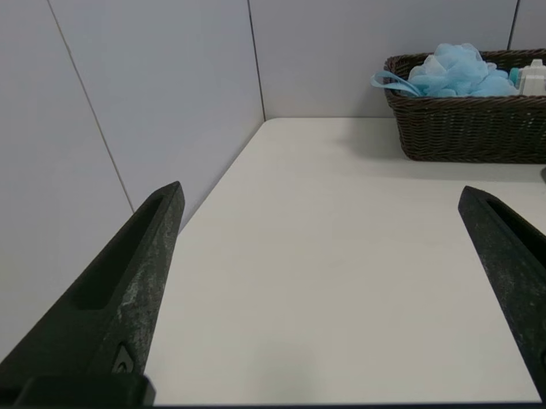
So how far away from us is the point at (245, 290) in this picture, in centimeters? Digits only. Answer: 34.9
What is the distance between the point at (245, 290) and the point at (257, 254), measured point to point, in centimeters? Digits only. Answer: 5.0
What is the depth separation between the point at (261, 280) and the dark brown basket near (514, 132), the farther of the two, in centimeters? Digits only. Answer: 7.7
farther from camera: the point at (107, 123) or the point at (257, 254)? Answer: point at (257, 254)
